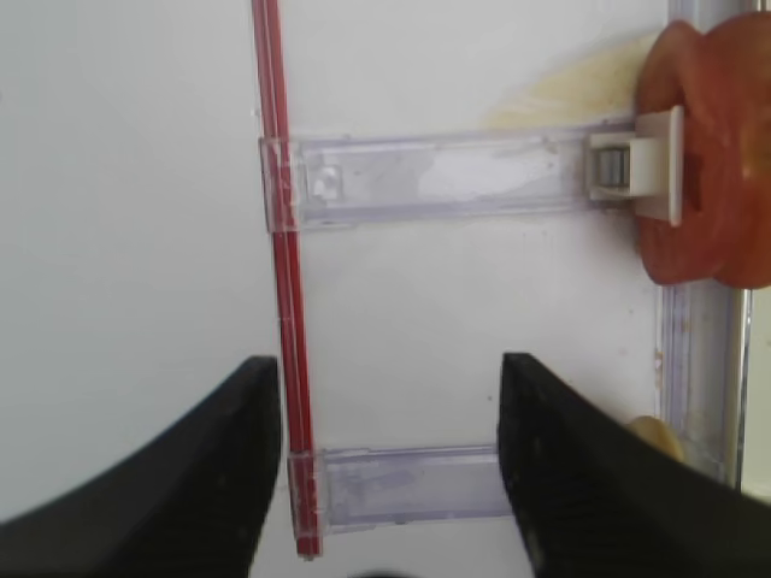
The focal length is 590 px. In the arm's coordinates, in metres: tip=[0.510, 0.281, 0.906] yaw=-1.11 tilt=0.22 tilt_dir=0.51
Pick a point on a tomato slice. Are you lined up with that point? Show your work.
Tomato slice: pixel (683, 72)
Where the gripper would land: (389, 274)
Offset right in the image ~ 0.097 m
Offset up in the image ~ 0.076 m
Image right, in the arm's axes = (cos(yaw), sin(yaw)) = (cos(-1.11), sin(-1.11)) = (0.445, -0.896)
Image up, in the arm's axes = (-sin(yaw), cos(yaw)) = (0.896, 0.445)
Move = offset right * image right + offset up * image up = 0.097 * (0.445, -0.896) + 0.076 * (0.896, 0.445) = (0.111, -0.053) m
Target = tip + move = (0.510, 0.281) + (0.111, -0.053) = (0.621, 0.228) m
Length of the move = sqrt(0.111**2 + (-0.053)**2) = 0.123 m
Lined up (within 0.02 m)? 0.123 >= 0.02, so no
